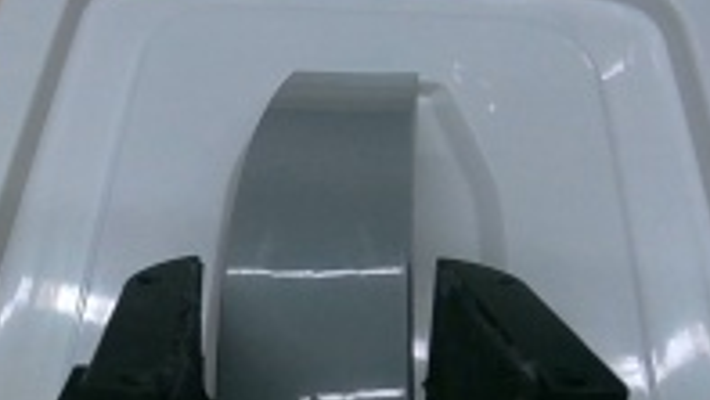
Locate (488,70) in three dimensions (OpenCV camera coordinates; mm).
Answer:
(30, -29, 188)

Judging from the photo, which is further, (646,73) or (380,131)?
(646,73)

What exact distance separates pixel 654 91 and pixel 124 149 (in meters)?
0.119

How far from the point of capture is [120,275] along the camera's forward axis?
15.1 centimetres

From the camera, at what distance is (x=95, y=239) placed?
0.155 m

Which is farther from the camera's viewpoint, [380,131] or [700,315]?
[700,315]

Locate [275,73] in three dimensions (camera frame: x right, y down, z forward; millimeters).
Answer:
(-19, -29, 183)

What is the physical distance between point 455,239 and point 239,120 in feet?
0.178

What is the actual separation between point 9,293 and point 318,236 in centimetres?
8.3

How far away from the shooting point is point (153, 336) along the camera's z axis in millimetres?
79

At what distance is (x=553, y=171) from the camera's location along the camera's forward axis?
0.568ft

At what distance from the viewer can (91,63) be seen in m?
0.181

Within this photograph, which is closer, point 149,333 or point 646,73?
point 149,333

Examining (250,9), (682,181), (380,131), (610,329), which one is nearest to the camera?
(380,131)

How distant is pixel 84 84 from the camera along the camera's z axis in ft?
0.583

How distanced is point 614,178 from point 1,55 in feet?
0.457

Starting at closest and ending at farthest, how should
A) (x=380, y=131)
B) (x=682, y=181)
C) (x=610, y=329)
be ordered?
(x=380, y=131)
(x=610, y=329)
(x=682, y=181)

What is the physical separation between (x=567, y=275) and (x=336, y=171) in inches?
2.80

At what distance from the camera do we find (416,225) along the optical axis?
0.536 ft

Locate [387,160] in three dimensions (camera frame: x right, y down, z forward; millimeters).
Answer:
(4, -5, 109)

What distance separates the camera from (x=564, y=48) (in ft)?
0.634

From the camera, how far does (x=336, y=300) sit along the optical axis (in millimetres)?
92

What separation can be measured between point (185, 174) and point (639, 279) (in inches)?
3.69
